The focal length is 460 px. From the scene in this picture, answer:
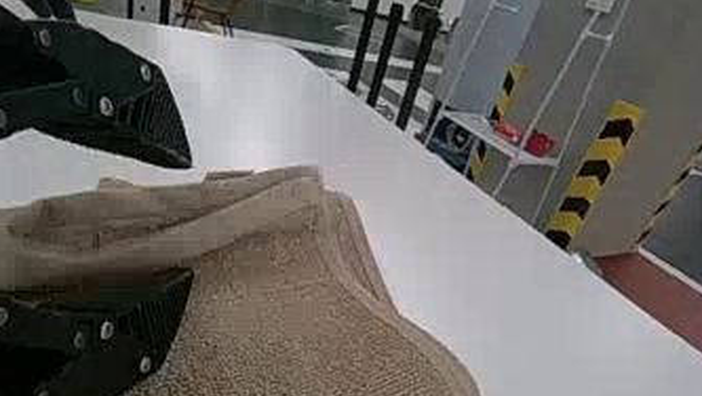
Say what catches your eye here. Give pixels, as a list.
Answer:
- towel (319, 354)

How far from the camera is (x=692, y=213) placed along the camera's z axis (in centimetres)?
377.5

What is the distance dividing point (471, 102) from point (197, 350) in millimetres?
2768

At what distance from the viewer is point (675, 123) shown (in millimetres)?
2121

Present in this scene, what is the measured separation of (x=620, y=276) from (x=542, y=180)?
666 millimetres

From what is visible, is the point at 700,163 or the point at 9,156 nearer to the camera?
the point at 9,156

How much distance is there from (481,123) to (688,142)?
1.03m

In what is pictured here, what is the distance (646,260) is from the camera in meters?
2.63

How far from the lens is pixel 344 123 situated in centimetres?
62.0

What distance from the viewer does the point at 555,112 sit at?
7.255ft

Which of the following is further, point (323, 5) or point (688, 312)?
point (323, 5)

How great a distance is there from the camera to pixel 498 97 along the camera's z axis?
8.280ft

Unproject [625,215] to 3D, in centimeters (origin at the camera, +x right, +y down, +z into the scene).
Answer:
(142.4, 9.5, 236.3)

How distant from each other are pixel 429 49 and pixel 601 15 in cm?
78.2

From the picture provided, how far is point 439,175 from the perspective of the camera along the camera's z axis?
534 mm

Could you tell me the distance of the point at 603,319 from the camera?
1.139 feet

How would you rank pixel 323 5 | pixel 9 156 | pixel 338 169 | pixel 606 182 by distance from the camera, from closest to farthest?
pixel 9 156 < pixel 338 169 < pixel 606 182 < pixel 323 5

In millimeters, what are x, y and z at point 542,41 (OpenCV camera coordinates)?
(954, -779, 2296)
